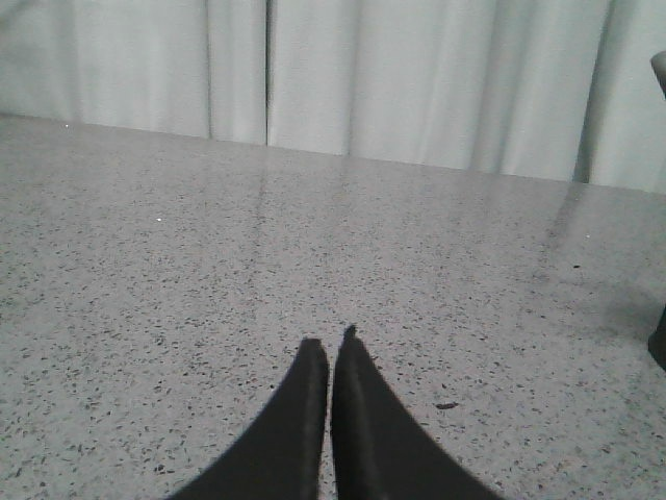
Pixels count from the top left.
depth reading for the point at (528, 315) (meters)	0.33
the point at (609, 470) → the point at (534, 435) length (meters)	0.03
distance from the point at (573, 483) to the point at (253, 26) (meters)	0.54
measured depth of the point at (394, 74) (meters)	0.63
